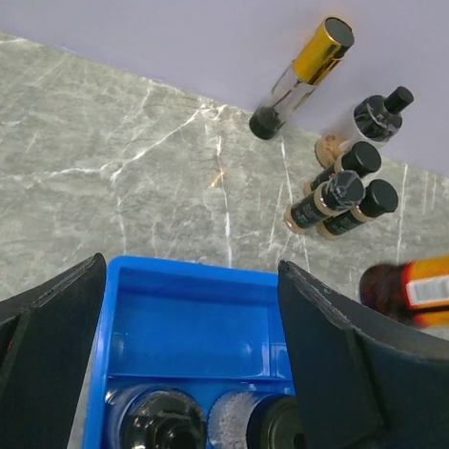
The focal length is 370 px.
### Checking alignment with the jar @ 440,287: does the arm go left or right?
Right.

### I want to know how far the jar @ 440,287 is from the camera.
28.1 cm.

